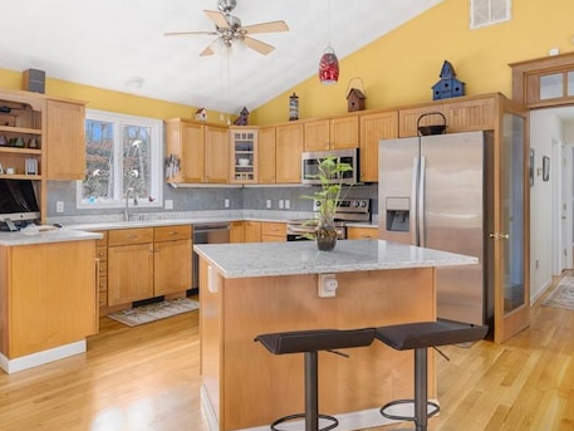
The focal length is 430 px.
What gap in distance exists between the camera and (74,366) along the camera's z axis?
317 cm

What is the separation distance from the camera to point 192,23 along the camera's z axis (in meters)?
3.97

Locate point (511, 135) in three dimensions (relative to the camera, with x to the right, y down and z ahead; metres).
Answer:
(2.07, -0.75, 4.11)

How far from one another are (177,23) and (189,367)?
9.97 ft

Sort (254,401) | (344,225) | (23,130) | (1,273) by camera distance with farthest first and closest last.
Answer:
(344,225) > (23,130) > (1,273) > (254,401)

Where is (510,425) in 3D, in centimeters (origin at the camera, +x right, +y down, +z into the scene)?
(124, 116, 255)

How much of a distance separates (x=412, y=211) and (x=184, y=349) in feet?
7.95

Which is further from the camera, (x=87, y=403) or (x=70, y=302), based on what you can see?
(x=70, y=302)

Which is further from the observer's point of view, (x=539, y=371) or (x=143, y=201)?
(x=143, y=201)

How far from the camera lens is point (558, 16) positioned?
4046 millimetres

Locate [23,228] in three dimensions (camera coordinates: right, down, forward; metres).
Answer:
(-2.35, 0.11, 3.70)

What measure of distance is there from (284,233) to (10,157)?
123 inches

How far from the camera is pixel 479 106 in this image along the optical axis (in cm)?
404

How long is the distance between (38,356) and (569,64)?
5.12 metres

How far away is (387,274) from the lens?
2.49 m

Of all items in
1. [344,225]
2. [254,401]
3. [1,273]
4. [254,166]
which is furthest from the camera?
[254,166]

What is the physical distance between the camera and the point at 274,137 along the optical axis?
579 cm

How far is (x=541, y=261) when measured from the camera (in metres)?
5.82

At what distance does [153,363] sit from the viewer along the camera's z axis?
3252 millimetres

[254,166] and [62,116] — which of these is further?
[254,166]

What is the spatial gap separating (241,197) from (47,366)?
3890mm

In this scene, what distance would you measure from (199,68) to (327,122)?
1.67 m

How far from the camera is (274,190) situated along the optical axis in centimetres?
627
